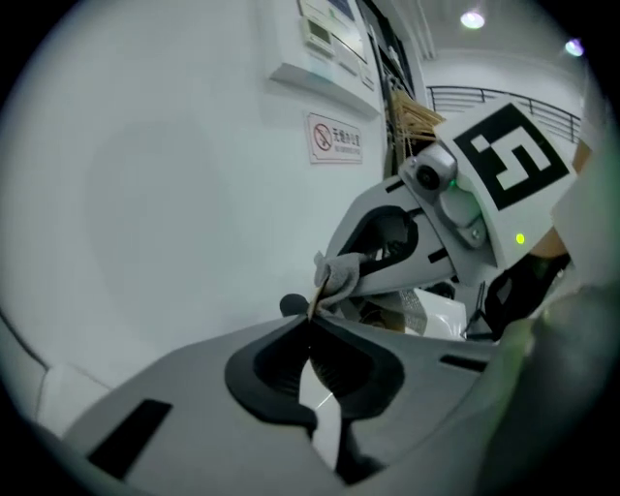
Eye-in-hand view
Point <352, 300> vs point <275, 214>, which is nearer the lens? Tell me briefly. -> That's point <352, 300>.
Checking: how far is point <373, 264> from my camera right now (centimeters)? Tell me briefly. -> Estimated at 11.0 centimetres.
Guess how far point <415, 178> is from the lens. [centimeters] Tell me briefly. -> Close to 8.3 centimetres.
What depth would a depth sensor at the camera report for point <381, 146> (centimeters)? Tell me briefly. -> 51.3 centimetres or so.
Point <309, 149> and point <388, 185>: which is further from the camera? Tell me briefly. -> Point <309, 149> lies farther out.
